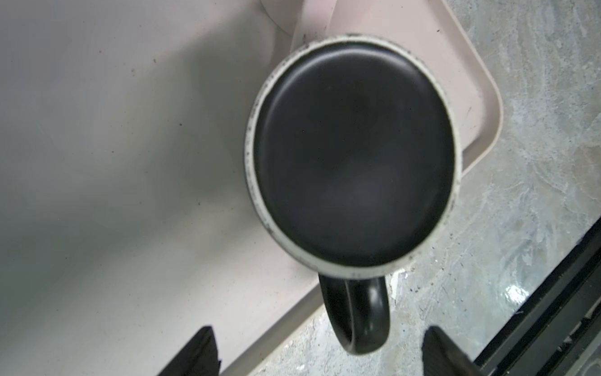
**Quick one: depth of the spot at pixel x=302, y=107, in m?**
0.100m

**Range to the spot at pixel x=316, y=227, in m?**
0.102m

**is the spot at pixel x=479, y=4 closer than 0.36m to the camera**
Yes

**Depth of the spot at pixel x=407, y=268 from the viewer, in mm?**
213mm

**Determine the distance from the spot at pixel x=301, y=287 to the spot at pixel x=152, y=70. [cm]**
15.3cm

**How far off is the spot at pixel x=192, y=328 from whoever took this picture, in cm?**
18.8cm

